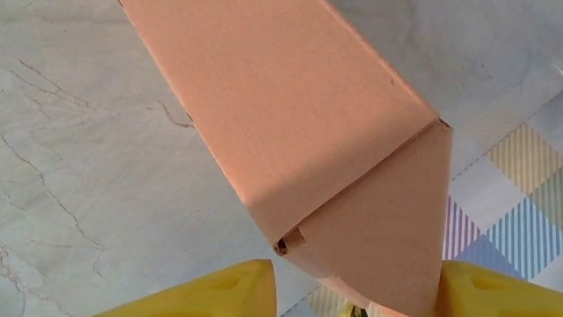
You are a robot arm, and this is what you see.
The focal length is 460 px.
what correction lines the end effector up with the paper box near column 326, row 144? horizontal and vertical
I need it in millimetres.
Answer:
Left: 5 millimetres / up: 28 millimetres.
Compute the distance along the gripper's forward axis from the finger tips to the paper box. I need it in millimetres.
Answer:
9 millimetres.
